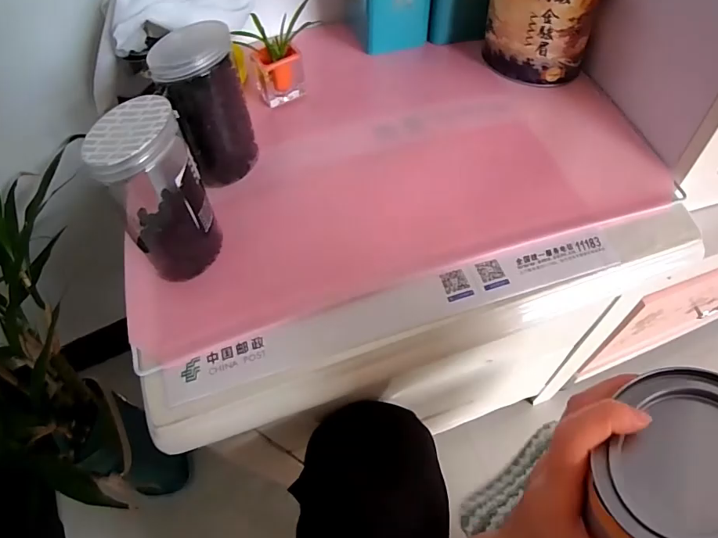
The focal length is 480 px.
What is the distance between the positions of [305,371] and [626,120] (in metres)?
0.352

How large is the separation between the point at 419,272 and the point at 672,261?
207mm

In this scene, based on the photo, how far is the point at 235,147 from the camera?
354 mm

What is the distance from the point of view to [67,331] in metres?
0.745

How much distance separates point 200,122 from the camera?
1.032 ft

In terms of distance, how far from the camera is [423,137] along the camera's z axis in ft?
1.210

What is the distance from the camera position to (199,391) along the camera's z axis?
0.283 metres

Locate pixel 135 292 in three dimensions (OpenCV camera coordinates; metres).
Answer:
(-0.164, 0.012, 0.323)

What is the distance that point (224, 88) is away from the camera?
31.9cm

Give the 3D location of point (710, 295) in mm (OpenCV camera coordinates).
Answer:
(496, 23, 552)

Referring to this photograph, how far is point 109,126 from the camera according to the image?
246 mm

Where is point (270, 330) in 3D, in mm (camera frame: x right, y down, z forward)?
(-56, 37, 298)

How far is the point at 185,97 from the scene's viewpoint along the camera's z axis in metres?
0.300

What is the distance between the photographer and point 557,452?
7.11 inches

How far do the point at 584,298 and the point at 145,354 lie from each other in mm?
309
